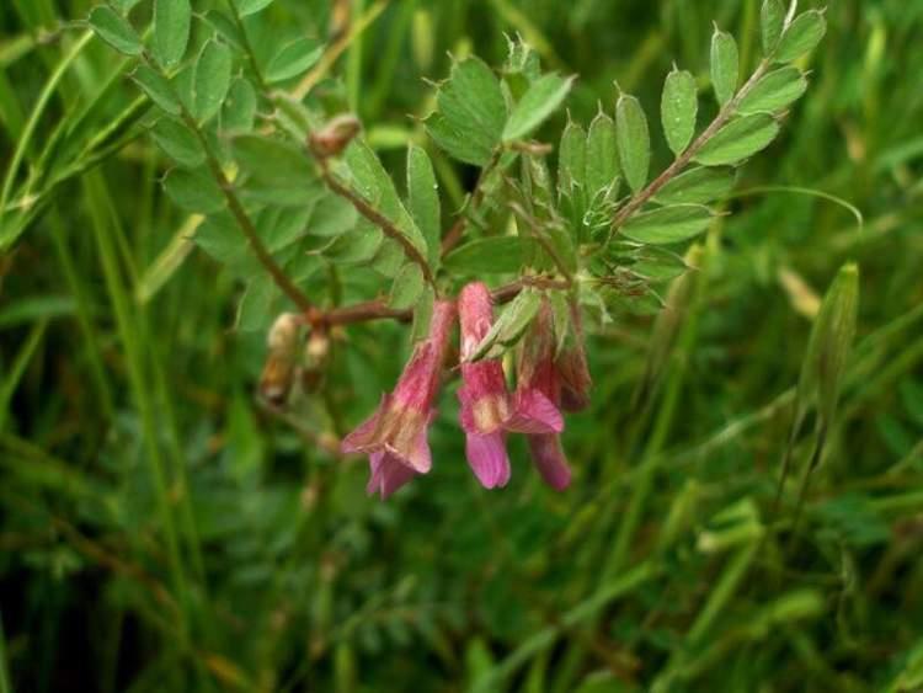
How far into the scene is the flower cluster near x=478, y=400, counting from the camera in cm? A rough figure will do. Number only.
18
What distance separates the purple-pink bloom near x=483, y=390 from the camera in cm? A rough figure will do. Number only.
18
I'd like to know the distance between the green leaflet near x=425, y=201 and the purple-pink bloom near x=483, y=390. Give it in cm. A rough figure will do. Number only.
2
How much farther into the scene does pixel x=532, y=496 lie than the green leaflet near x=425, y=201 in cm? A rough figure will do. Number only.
8
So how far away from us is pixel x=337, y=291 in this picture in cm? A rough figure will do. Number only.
22
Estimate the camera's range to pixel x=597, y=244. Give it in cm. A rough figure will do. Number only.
19
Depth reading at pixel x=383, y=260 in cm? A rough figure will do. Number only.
19
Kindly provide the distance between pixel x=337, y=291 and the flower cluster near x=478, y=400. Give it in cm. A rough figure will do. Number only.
4
